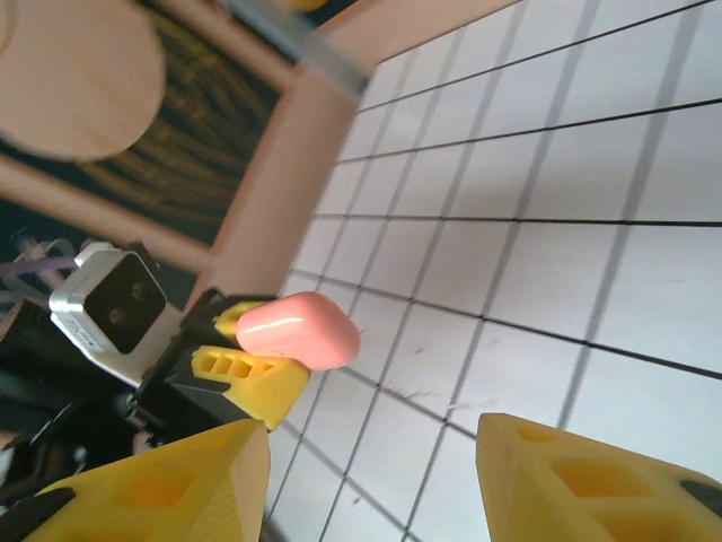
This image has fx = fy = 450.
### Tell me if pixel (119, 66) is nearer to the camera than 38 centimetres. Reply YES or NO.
NO

